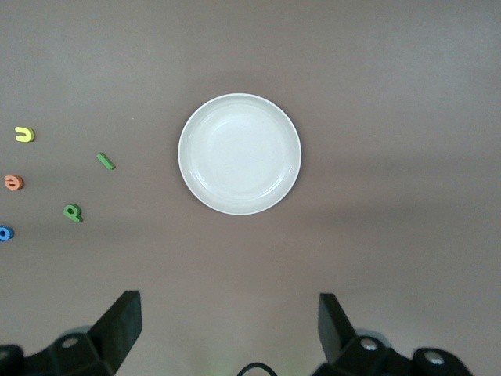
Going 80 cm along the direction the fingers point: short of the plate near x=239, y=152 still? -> no
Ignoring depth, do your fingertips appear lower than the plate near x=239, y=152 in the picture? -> yes
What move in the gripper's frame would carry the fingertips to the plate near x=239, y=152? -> left by 0.8 cm, up by 8.1 cm, forward by 35.7 cm
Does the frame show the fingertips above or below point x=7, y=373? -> above
